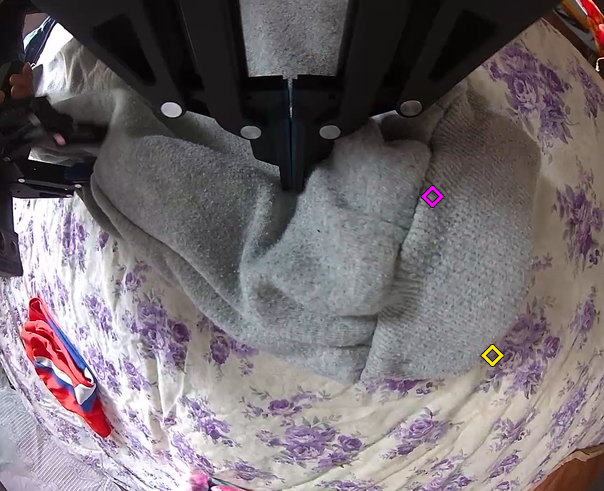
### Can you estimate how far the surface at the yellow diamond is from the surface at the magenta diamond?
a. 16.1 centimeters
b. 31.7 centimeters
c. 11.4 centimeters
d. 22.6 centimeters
c

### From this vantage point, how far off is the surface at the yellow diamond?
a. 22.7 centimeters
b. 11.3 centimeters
b

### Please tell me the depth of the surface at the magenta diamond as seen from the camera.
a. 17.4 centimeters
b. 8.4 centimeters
b

